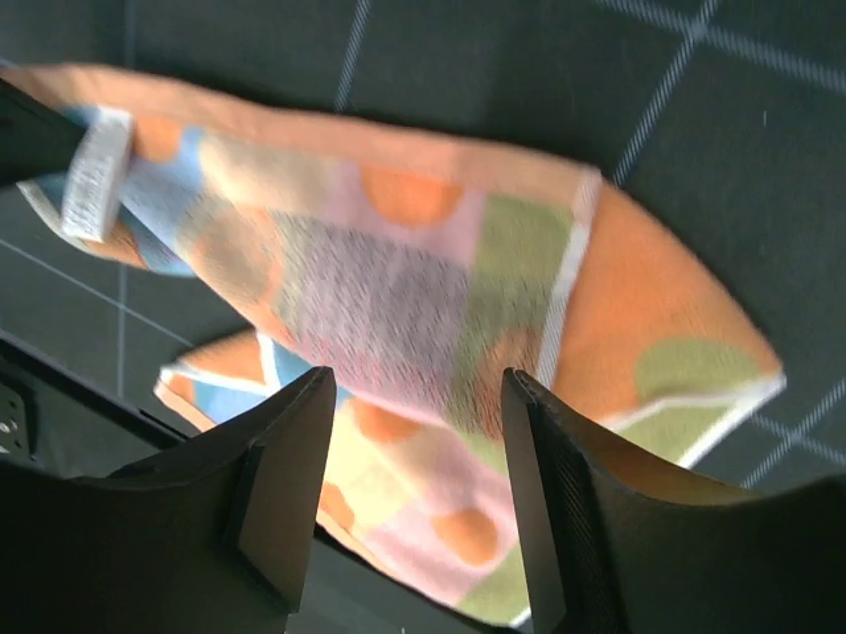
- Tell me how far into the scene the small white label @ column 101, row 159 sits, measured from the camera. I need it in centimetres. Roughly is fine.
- Around 21 centimeters.
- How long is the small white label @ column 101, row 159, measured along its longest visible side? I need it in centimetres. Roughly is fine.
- That's around 5 centimeters.
